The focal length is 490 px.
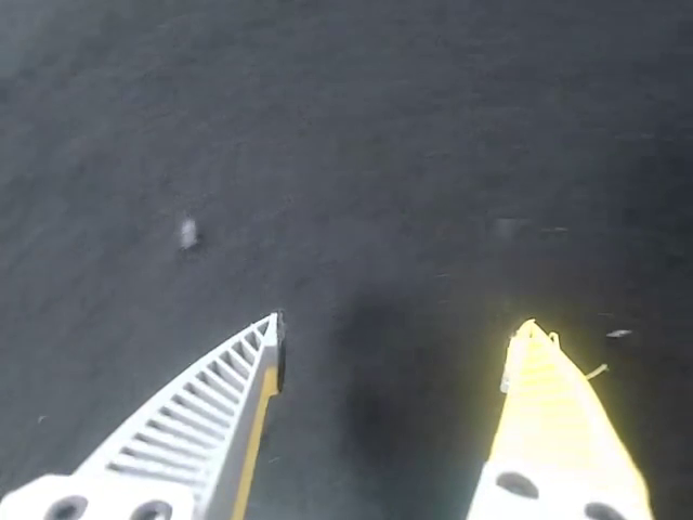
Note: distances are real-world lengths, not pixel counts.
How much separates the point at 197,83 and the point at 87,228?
0.07 m

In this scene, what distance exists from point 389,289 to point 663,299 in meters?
0.08

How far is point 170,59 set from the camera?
210 mm

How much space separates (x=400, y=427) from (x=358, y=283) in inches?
1.78

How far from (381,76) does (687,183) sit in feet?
0.34

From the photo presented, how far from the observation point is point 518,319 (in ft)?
0.48

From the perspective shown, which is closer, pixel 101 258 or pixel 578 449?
pixel 578 449

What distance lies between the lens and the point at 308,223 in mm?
171

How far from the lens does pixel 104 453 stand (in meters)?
0.08

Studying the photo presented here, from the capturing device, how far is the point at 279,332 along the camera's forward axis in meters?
0.12

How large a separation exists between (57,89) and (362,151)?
146 mm

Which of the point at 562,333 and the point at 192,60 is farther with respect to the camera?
the point at 192,60

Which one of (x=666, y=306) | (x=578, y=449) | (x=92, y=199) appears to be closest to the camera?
(x=578, y=449)

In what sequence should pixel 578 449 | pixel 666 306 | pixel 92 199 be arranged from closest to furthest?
pixel 578 449 < pixel 666 306 < pixel 92 199

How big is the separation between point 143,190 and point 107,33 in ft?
0.28

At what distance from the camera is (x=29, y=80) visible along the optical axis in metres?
0.23

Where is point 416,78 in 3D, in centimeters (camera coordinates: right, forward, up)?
(3.0, 17.8, 6.3)

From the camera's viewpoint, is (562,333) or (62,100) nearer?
(562,333)

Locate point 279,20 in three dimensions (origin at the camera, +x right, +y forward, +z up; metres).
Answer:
(-0.022, 0.202, 0.095)

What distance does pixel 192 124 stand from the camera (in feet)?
0.65

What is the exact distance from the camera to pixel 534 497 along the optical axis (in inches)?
2.70

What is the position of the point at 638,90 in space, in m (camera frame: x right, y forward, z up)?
(0.097, 0.157, 0.052)

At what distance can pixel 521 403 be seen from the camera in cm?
9.6
